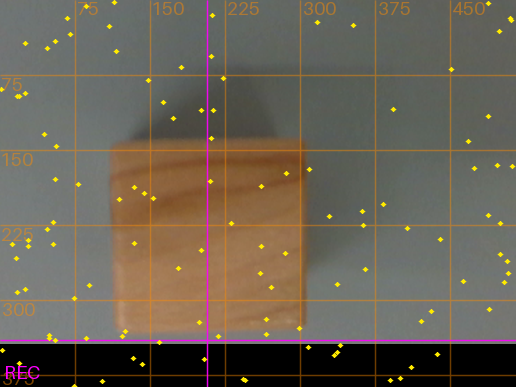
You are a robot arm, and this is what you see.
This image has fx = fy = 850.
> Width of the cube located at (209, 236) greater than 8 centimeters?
No.
